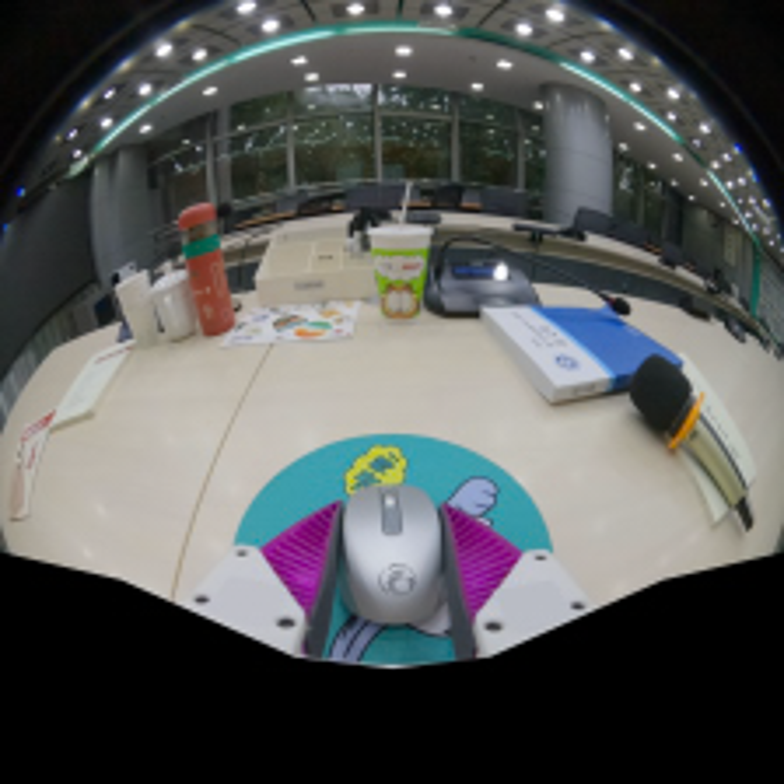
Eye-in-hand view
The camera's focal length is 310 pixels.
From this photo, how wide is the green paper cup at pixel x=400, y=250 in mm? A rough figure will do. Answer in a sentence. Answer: The width of the green paper cup at pixel x=400, y=250 is 66 mm.
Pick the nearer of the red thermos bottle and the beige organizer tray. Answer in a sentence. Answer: Between the red thermos bottle and the beige organizer tray, the one that comes first in depth is the red thermos bottle.
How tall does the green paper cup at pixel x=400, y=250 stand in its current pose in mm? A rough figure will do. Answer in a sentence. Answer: In this pose, the height of the green paper cup at pixel x=400, y=250 is 135 mm.
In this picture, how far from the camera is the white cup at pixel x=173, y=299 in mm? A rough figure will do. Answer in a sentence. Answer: The white cup at pixel x=173, y=299 is at a depth of 388 mm.
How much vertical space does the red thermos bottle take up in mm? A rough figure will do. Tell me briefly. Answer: The red thermos bottle rises 209 mm from the table.
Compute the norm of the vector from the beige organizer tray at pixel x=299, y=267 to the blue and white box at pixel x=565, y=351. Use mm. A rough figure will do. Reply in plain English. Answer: Straight-line distance, the beige organizer tray at pixel x=299, y=267 to the blue and white box at pixel x=565, y=351: 464 mm.
